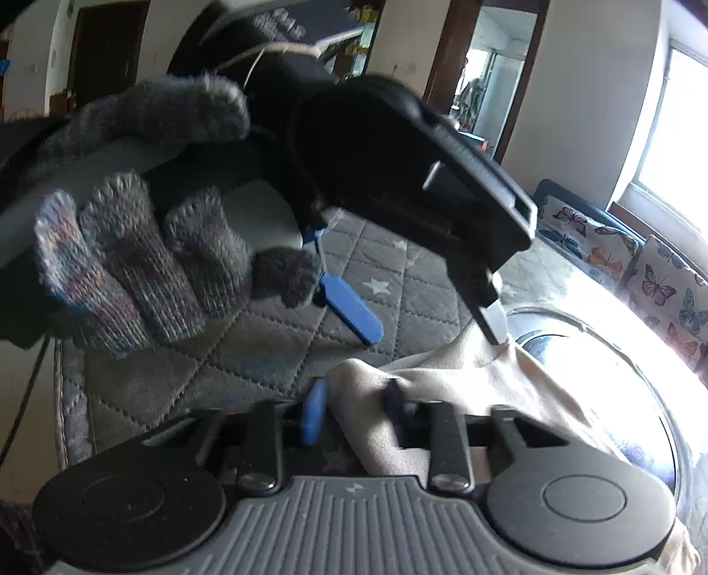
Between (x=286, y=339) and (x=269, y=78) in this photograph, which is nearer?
(x=269, y=78)

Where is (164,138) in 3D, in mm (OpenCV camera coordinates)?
(-55, -49, 75)

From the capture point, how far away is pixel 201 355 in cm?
18.4

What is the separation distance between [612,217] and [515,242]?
6.454ft

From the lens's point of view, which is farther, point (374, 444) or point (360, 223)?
point (360, 223)

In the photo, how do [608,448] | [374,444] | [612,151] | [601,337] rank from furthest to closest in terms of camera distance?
[612,151] > [601,337] > [608,448] > [374,444]

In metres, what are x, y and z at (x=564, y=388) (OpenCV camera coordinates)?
(0.144, 0.056, 0.186)

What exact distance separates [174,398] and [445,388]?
14.7 centimetres

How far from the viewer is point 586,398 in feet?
0.750

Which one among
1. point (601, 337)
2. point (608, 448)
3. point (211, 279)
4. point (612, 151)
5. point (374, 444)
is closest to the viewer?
point (211, 279)

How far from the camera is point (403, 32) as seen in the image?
213.9 cm

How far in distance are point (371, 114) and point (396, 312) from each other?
186mm

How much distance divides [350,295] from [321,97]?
13.6 centimetres

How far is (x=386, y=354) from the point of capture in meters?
0.223

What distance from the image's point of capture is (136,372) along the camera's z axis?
0.160 m

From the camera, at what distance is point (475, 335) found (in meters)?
0.225

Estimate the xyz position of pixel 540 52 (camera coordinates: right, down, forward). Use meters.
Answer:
(1.203, -1.630, 1.377)

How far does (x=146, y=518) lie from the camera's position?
0.128 ft

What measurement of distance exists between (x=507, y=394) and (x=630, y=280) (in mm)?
1676

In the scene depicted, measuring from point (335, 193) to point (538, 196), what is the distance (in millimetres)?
1922

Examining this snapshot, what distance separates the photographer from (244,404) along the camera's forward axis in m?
0.167

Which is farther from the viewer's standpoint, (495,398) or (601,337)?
(601,337)

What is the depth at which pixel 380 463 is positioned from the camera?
126 mm
